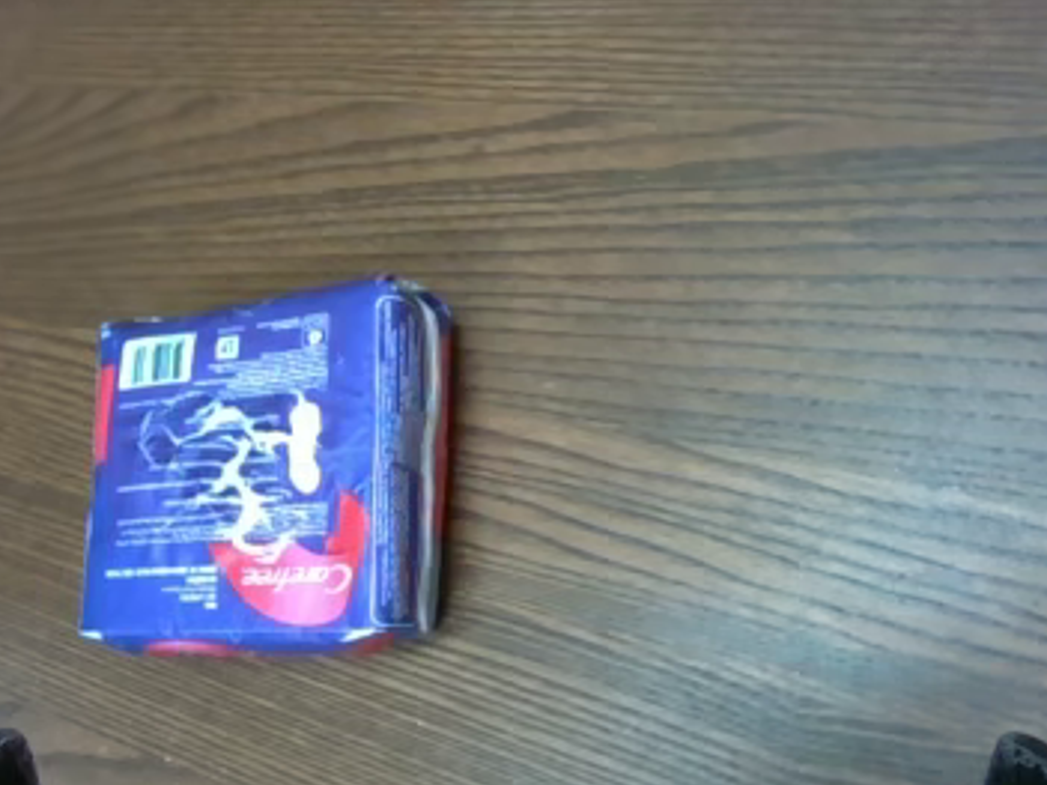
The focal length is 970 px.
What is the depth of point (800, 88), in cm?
34.5
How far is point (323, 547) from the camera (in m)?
0.307
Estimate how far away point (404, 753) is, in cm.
34.5
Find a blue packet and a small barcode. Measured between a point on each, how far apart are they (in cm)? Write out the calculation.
Blue packet: at (269, 401), depth: about 32.4 cm
Small barcode: at (159, 359), depth: about 34.7 cm
Offset across the image: about 4.8 cm
Depth offset = 34.7 - 32.4 = 2.3 cm
Distance = sqrt(offset across the image^2 + depth offset^2) = sqrt(4.8^2 + 2.3^2) = 5.3 cm
